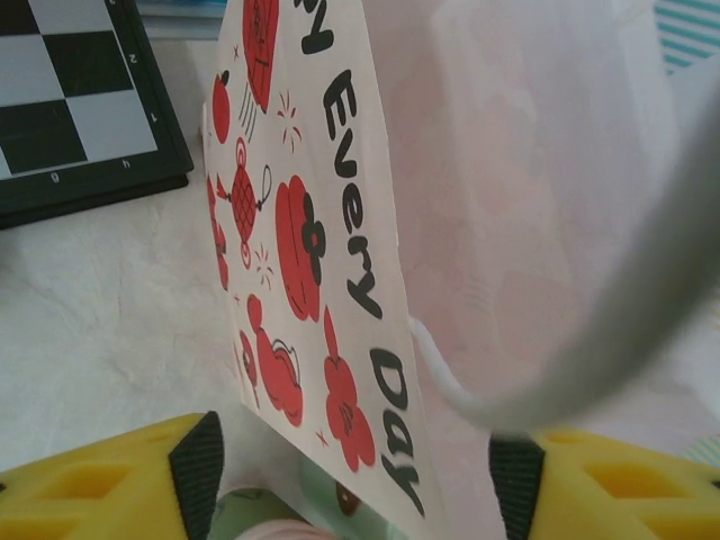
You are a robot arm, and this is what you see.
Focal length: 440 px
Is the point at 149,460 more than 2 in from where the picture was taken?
yes
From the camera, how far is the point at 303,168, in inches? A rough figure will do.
Approximately 6 in.
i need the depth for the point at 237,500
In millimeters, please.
Roughly 288 mm.
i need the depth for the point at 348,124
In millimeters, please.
It's about 114 mm away.
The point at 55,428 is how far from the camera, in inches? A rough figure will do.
11 in from the camera.
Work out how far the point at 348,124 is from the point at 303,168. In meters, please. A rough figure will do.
Straight line: 0.04 m.
